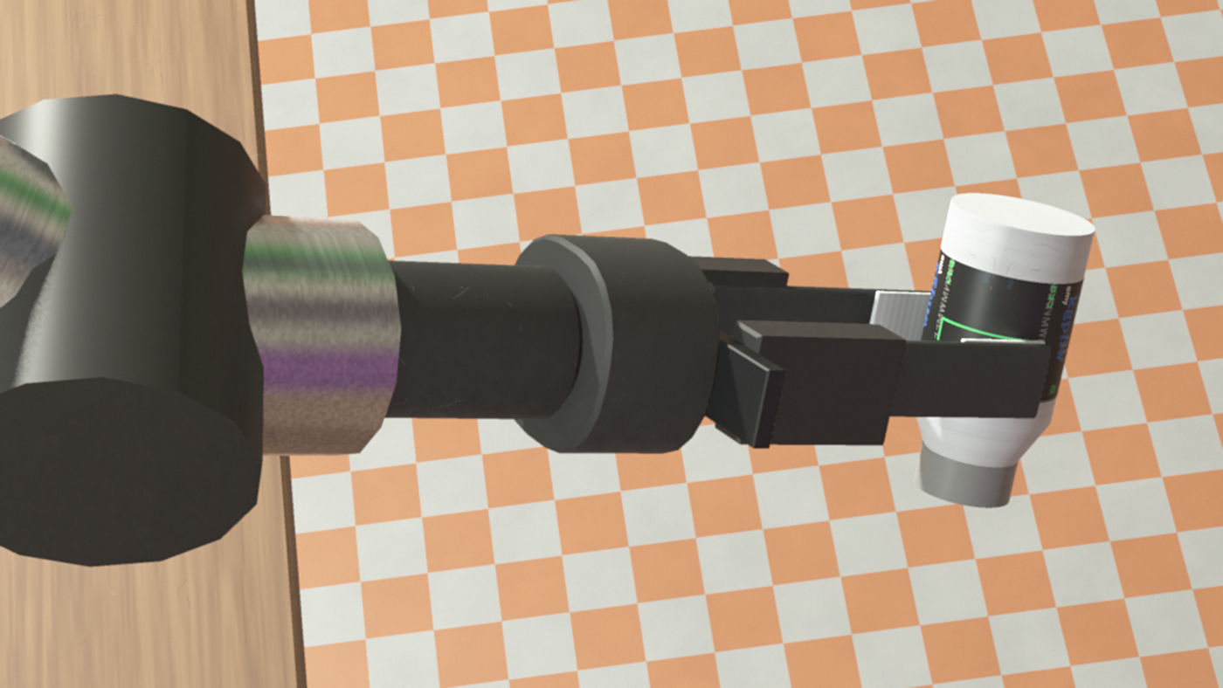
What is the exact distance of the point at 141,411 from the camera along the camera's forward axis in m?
0.80

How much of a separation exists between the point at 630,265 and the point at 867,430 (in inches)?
3.42

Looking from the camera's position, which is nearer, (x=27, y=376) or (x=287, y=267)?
(x=27, y=376)

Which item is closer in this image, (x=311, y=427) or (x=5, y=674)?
(x=311, y=427)

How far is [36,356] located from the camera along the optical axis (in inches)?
31.23

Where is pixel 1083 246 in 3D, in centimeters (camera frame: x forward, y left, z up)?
(97.4, -14.0, 2.9)

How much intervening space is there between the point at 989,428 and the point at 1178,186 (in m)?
1.63

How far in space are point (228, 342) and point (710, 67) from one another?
1.87 m

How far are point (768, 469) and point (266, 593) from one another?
1070 mm

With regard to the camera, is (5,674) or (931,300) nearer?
(931,300)

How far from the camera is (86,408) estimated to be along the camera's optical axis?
2.619 ft

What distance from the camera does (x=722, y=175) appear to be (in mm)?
2600

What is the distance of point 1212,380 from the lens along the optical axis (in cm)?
245.6

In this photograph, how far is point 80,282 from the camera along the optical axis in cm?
80.6

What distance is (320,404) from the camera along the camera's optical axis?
33.53 inches

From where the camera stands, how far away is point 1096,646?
7.623ft

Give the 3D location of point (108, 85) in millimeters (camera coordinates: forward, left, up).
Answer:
(1570, 241, 124)

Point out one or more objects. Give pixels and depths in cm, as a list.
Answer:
- bottle [999, 297]: 96.9 cm
